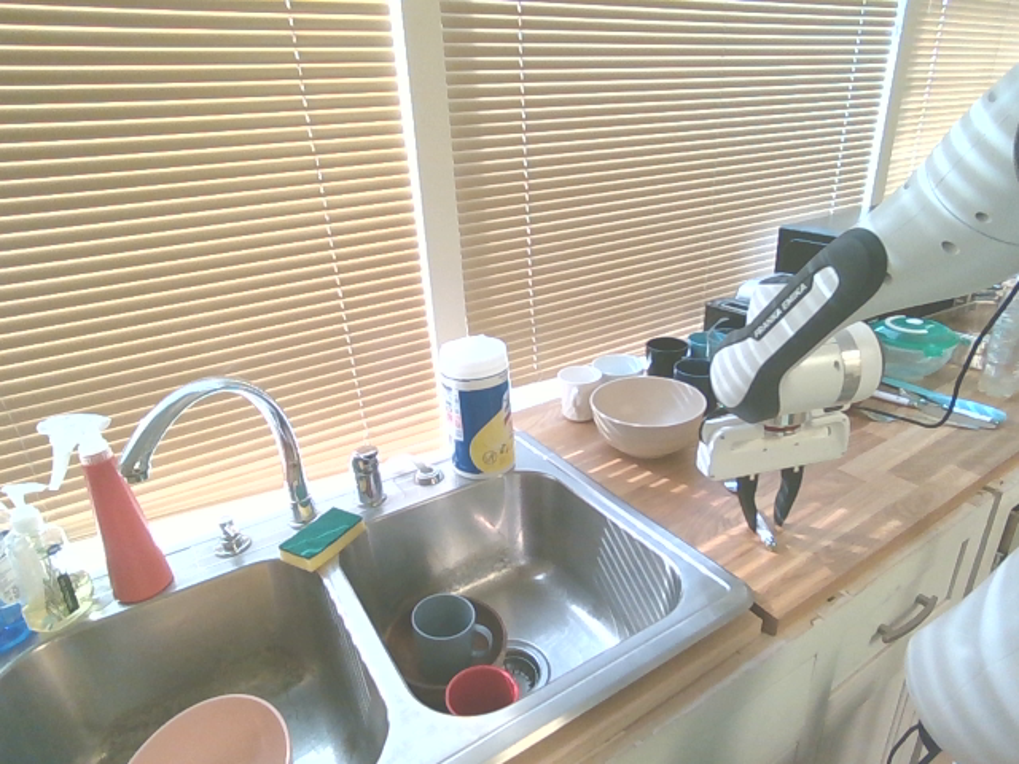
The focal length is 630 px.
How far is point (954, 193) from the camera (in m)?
0.446
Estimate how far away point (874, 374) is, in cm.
65.3
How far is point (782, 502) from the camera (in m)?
0.866
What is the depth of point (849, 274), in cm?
51.1
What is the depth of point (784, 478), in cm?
85.3
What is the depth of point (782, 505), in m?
0.868
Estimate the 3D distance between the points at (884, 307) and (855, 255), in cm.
5.1
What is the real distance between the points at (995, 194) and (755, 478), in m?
0.477
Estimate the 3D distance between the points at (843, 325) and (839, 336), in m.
0.124
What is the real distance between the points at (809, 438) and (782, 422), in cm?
7.4
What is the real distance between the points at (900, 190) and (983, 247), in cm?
7.9
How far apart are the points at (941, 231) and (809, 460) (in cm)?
42.8
